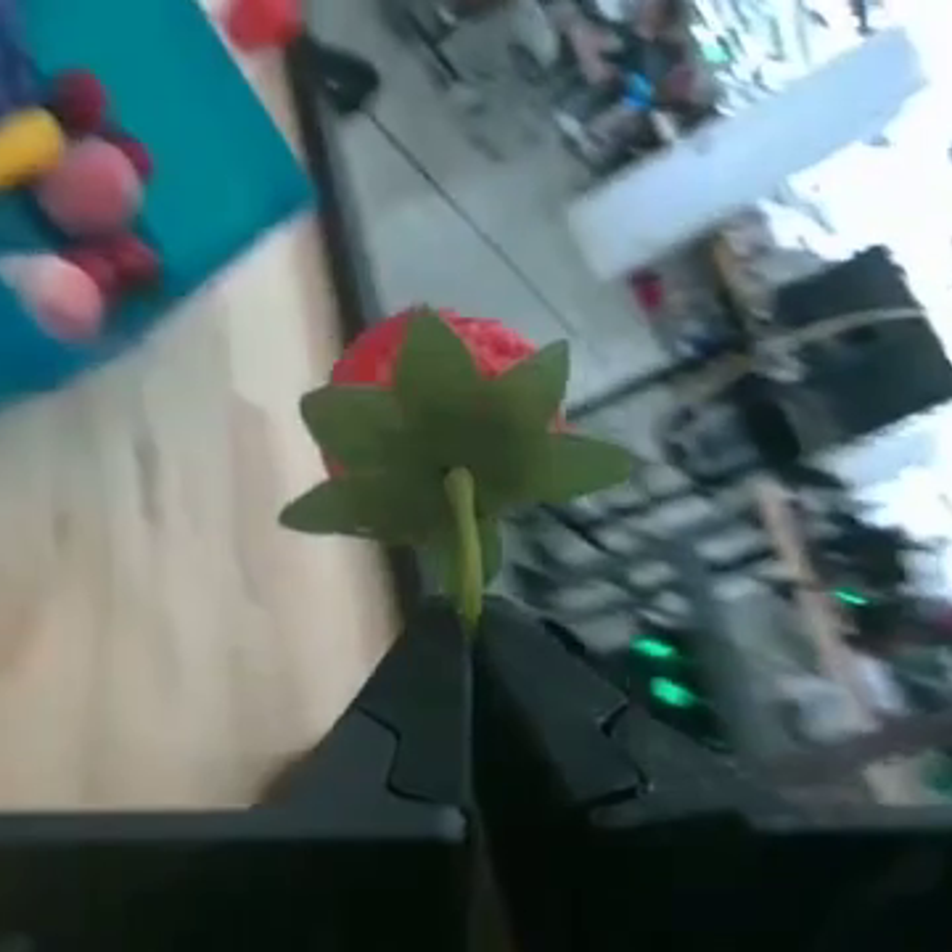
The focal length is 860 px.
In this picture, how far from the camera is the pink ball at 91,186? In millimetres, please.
284
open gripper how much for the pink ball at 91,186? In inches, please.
1.3
